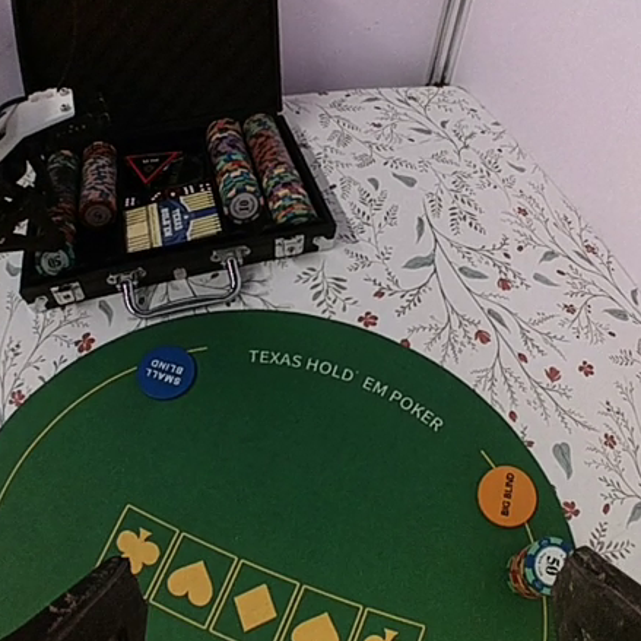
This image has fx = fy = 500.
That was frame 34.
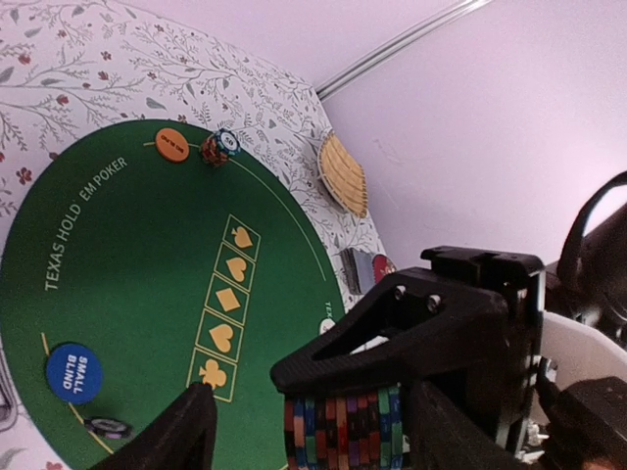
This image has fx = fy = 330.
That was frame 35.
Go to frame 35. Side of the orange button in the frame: left.
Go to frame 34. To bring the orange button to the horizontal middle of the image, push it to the left.
